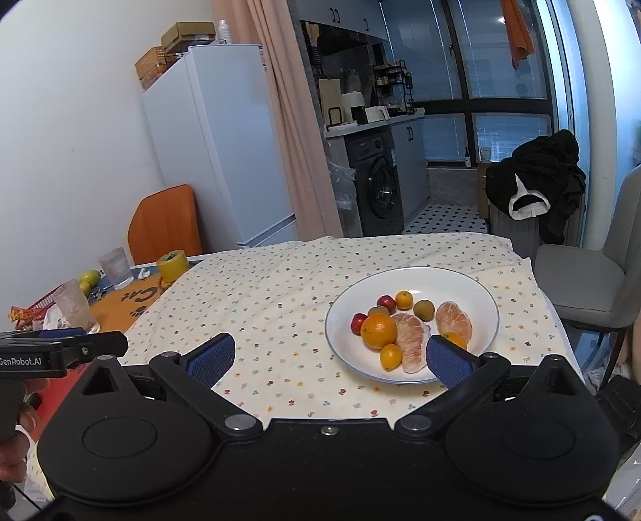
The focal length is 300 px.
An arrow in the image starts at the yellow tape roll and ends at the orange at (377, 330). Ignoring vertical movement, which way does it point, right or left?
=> right
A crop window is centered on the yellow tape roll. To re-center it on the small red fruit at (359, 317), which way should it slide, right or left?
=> right
